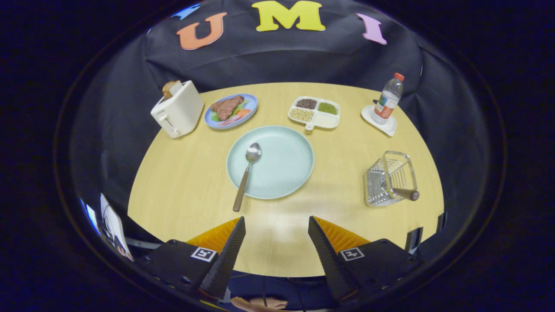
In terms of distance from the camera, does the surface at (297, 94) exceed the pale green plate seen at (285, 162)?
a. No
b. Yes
b
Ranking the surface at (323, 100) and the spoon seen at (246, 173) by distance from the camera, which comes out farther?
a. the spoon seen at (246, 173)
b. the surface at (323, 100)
b
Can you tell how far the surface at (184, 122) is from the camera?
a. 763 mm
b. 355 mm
b
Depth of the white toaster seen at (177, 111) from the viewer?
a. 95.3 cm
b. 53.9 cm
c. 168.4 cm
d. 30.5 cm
d
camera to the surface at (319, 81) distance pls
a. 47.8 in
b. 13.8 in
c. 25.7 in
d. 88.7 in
c
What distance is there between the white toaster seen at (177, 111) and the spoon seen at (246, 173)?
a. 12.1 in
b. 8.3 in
a
